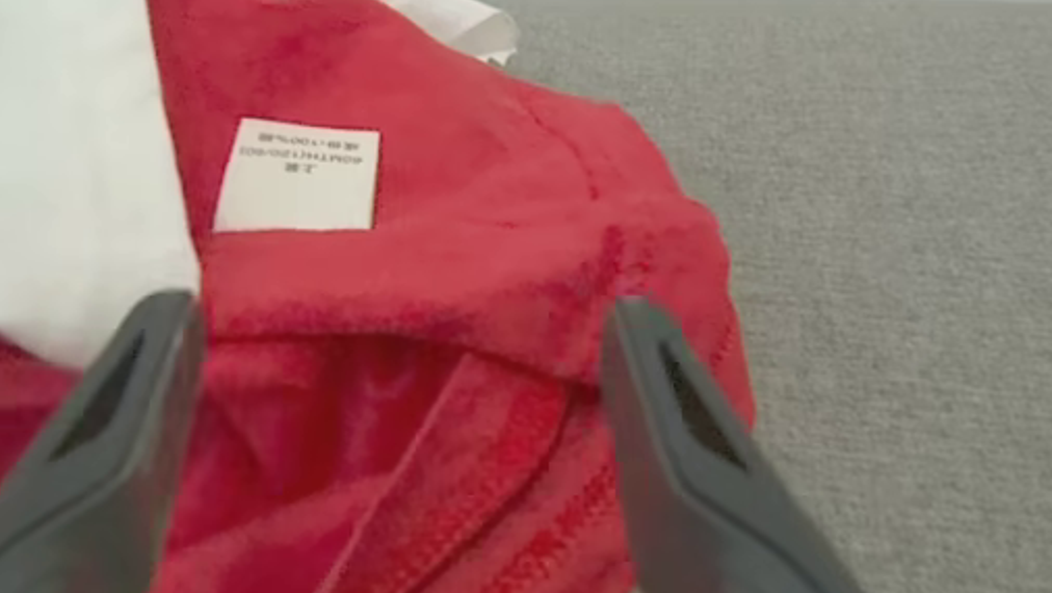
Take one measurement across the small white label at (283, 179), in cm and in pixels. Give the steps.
True size ~ 2.5 cm
Edge pixels: (225, 174), (374, 188)
Apparent size = sqrt((374 - 225)**2 + (188 - 174)**2) = 150 px
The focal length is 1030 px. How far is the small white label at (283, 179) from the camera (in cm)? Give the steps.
Depth = focal length * true size / apparent size = 1030 * 2.5 / 150 = 17.2 cm
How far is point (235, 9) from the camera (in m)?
0.20
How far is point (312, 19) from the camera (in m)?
0.20
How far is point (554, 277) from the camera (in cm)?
14.5
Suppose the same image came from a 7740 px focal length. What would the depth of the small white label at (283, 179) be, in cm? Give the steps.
Depth = focal length * true size / apparent size = 7740 * 2.5 / 150 = 129.0 cm
